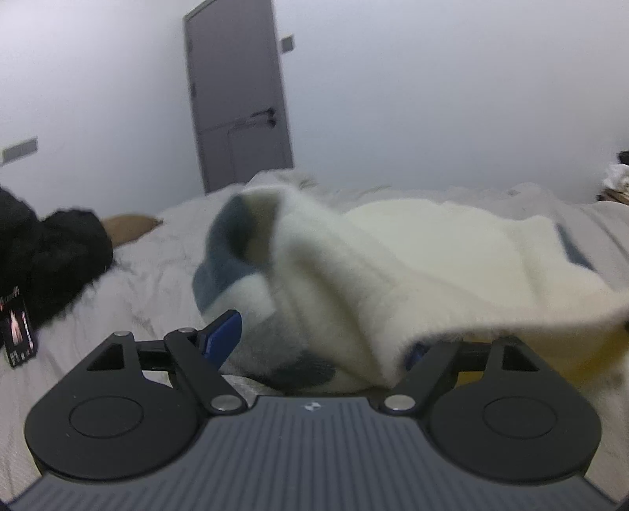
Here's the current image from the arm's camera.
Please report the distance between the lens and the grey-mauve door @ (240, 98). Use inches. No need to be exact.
Somewhere near 72in.
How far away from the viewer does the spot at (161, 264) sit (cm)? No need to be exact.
About 58cm from the camera.
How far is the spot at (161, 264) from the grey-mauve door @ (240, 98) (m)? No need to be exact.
Looks like 1.64m.
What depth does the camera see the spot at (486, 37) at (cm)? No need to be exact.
Somewhere near 83cm.
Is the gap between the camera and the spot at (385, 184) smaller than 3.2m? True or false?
True
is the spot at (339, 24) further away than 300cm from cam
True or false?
False
